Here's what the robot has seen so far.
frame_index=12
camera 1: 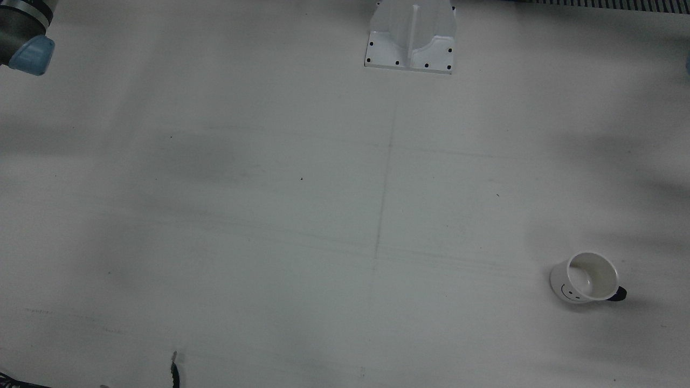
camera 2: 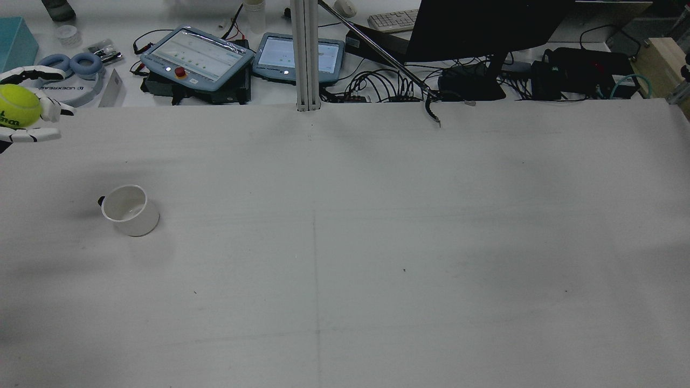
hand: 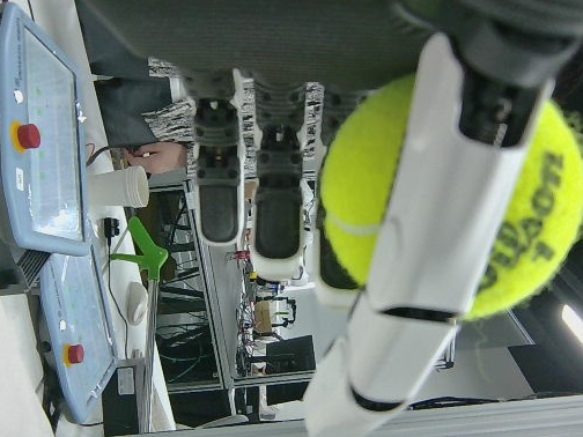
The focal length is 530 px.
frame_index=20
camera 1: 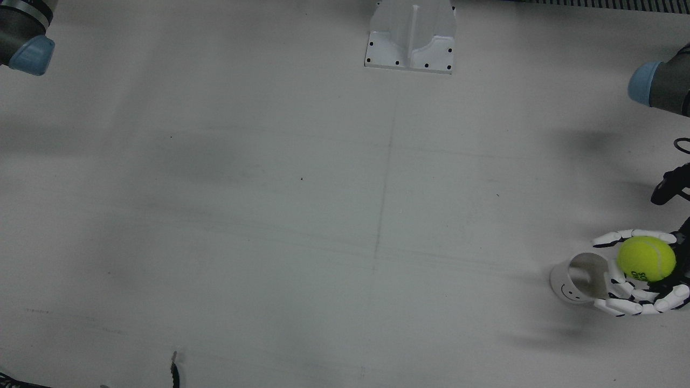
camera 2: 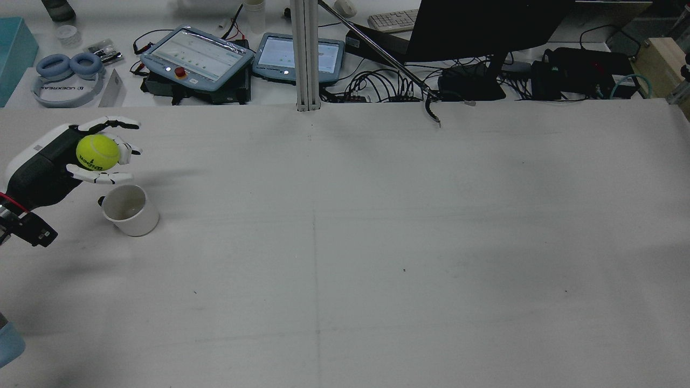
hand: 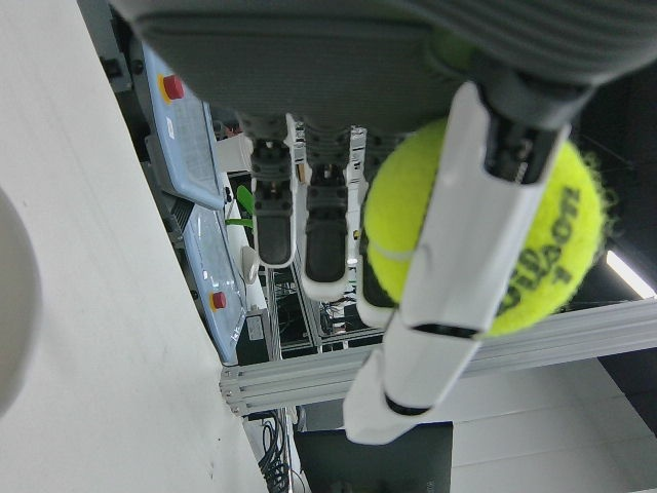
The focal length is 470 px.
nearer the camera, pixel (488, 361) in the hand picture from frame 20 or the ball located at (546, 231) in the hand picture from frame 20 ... The ball located at (546, 231) in the hand picture from frame 20
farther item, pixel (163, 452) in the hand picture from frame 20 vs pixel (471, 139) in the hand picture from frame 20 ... Pixel (163, 452) in the hand picture from frame 20
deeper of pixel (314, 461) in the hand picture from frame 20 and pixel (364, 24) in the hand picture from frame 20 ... Pixel (314, 461) in the hand picture from frame 20
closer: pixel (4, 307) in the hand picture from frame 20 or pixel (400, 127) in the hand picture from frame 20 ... Pixel (400, 127) in the hand picture from frame 20
